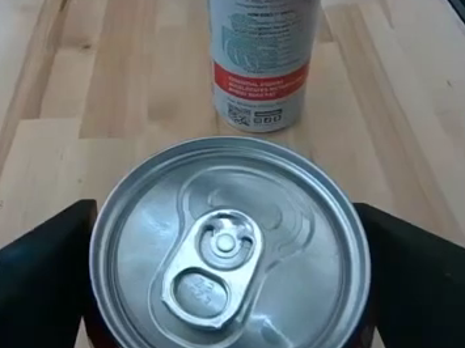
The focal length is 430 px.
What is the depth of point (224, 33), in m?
0.210
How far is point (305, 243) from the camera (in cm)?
8.2
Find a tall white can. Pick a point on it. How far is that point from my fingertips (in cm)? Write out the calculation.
Where the fingertips would meet: pixel (223, 220), depth ≈ 11.0 cm
Tall white can: pixel (266, 13), depth ≈ 19.3 cm
Forward = object depth − fingertip depth = 19.3 − 11.0 = 8.3 cm
Right of the fingertips ≈ 2.7 cm
Down from the fingertips ≈ -8.0 cm
Total distance = √(forward² + right² + down²) = √(8.3² + 2.7² + (-8.0)²) = 11.8 cm
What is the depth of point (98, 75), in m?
0.306
